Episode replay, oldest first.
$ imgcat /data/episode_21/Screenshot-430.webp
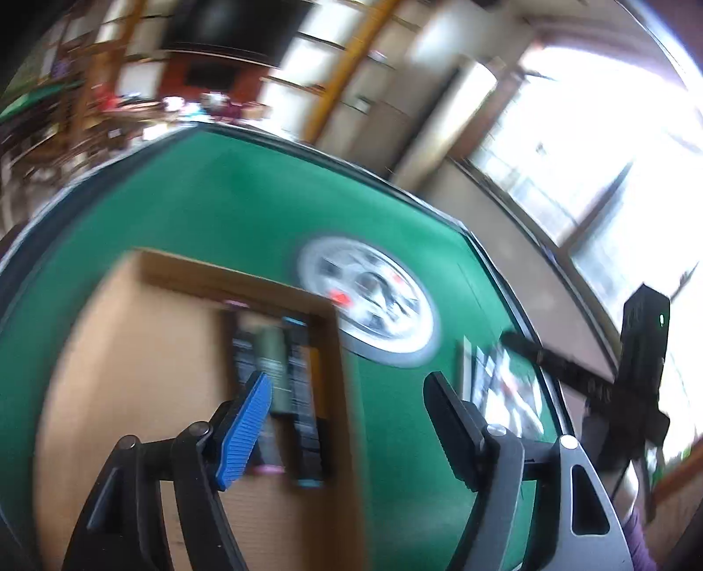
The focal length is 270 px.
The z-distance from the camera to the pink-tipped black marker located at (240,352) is 7.9 inches.
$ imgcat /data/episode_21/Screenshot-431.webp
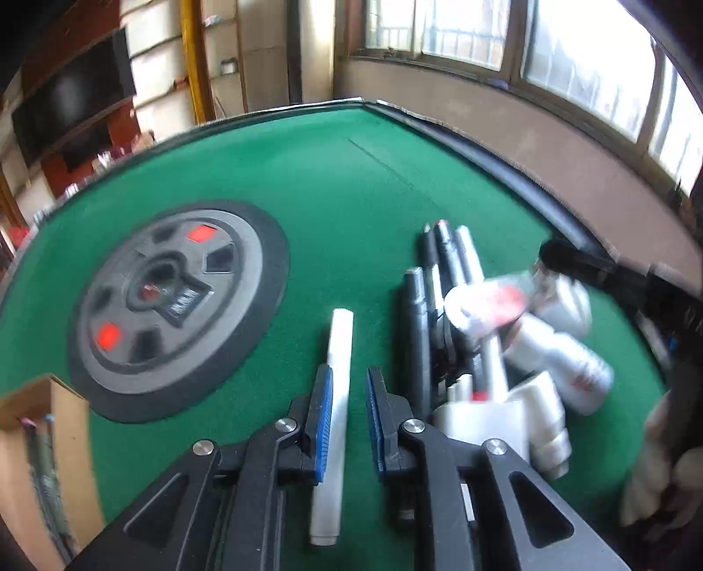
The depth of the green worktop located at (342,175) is 11.0 inches.
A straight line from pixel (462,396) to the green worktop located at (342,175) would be 10.1 inches long.
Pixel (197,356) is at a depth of 5.8 inches.
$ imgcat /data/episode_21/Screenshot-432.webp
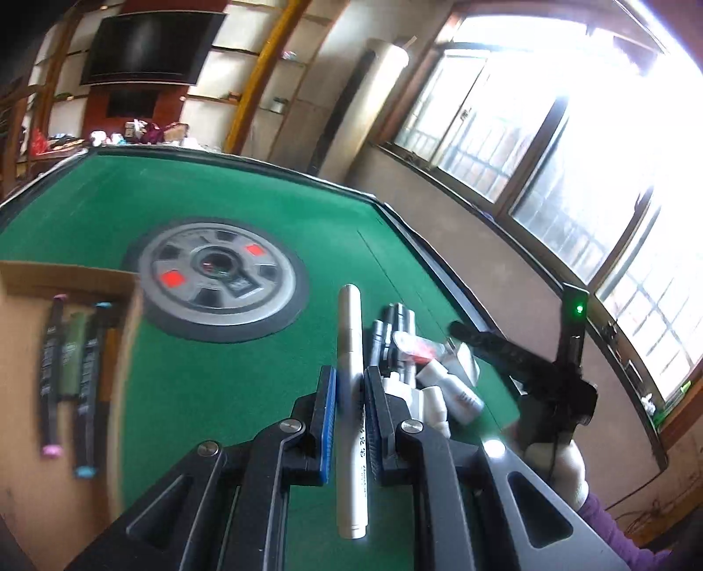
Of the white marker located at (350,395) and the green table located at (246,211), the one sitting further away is the green table.
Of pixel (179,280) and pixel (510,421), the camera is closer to pixel (179,280).
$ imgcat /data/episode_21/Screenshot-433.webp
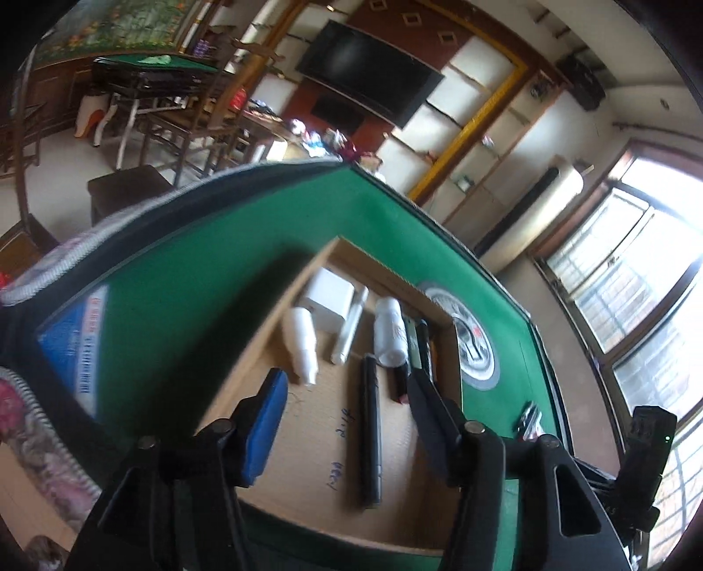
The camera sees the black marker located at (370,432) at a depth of 8.0 inches.
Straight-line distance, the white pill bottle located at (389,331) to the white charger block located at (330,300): 2.7 inches.
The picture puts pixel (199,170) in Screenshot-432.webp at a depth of 18.7 inches.
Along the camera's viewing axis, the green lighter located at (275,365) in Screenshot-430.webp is 8.2 inches out.
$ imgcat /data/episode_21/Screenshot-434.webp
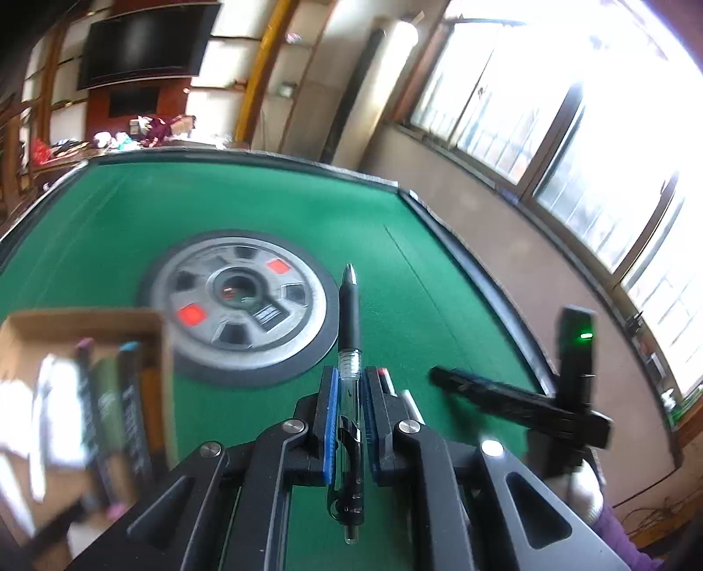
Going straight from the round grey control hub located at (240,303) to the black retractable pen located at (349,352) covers 7.1 inches.
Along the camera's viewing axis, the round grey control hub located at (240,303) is 10.3 inches out.
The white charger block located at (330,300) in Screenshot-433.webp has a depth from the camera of 10.1 inches.
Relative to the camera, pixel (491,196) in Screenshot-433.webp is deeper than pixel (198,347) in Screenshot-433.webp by 72.6 inches.
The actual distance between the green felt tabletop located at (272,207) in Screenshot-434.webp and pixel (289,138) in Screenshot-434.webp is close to 76.3 inches.
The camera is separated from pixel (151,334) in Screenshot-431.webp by 6.1 inches.
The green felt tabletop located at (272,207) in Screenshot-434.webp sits 16.6 inches from the camera.
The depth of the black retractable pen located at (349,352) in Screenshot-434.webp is 4.8 inches.
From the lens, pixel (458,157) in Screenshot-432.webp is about 57.8 inches away.
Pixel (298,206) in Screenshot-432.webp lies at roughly 20.4 inches from the camera.
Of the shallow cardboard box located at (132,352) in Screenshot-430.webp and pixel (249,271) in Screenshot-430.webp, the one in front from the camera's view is the shallow cardboard box located at (132,352) in Screenshot-430.webp.
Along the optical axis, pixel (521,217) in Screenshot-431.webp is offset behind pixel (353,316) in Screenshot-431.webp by 3.2 inches.
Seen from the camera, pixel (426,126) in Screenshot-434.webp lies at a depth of 65.1 inches.
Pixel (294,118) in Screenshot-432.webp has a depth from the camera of 71.3 inches.
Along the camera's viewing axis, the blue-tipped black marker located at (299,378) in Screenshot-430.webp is 8.3 inches out.
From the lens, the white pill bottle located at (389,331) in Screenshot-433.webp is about 10.7 inches away.
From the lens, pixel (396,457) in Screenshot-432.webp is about 2.7 inches away.
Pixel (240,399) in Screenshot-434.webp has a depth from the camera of 7.7 inches.
